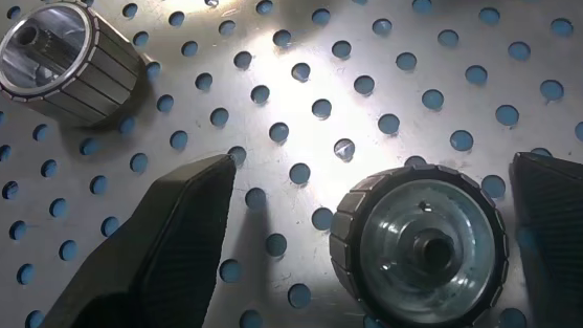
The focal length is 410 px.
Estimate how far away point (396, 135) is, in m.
0.115
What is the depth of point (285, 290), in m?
0.107
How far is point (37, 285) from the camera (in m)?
0.121
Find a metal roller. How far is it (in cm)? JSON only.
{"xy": [65, 64], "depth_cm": 12.1}
